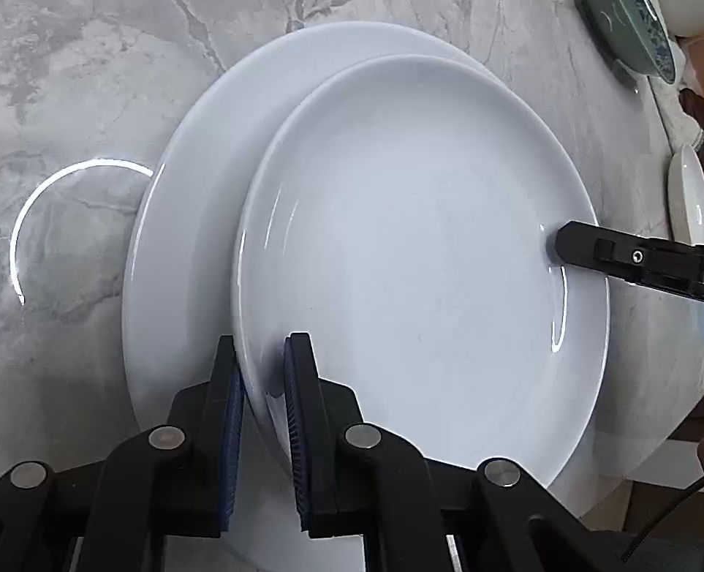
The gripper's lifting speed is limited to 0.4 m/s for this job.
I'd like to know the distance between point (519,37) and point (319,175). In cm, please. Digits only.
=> 20.8
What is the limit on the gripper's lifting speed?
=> 0.4 m/s
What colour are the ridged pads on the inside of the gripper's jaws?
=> dark blue
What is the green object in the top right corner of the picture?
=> a bowl
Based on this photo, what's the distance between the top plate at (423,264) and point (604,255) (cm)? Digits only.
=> 8.8
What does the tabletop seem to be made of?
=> marble or marble-look stone
